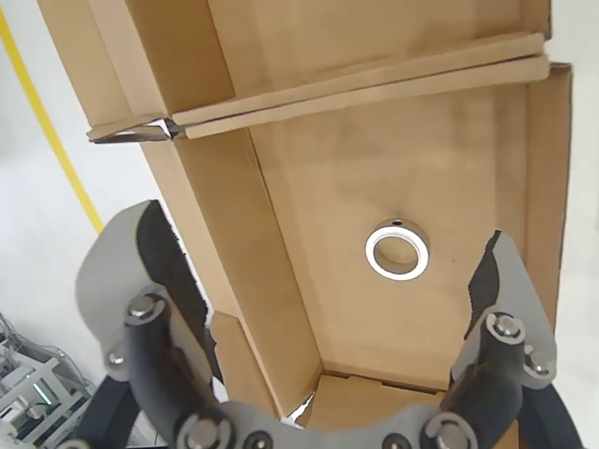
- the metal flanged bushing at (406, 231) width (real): 0.049 m
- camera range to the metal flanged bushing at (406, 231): 0.245 m
